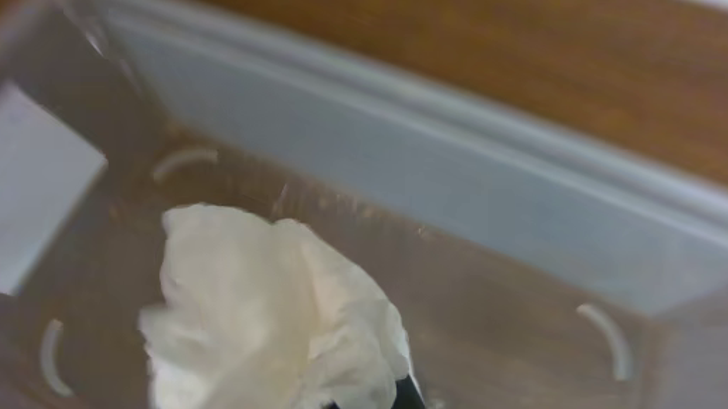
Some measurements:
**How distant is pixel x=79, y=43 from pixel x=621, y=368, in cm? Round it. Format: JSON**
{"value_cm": 30}

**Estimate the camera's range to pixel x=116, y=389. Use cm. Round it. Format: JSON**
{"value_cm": 23}

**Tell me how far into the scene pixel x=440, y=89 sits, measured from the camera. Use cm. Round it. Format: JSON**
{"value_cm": 28}

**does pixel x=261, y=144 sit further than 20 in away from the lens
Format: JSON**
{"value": false}

